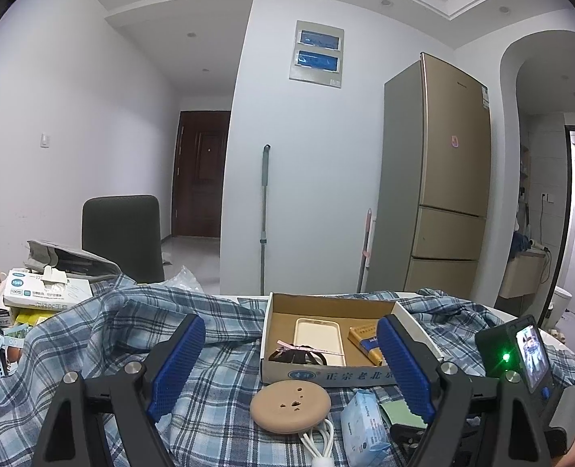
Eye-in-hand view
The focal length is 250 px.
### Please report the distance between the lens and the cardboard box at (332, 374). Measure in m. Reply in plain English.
In this image, the depth of the cardboard box at (332, 374) is roughly 0.243 metres.

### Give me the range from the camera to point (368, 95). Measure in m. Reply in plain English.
Looking through the camera, point (368, 95) is about 1.354 metres away.

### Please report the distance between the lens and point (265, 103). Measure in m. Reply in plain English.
Seen from the camera, point (265, 103) lies at a depth of 1.309 metres.

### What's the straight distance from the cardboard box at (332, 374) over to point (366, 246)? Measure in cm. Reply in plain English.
The straight-line distance between the cardboard box at (332, 374) and point (366, 246) is 102.7 centimetres.

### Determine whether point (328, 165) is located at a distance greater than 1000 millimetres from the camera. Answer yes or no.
Yes.

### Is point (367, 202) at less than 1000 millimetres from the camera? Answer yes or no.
No.

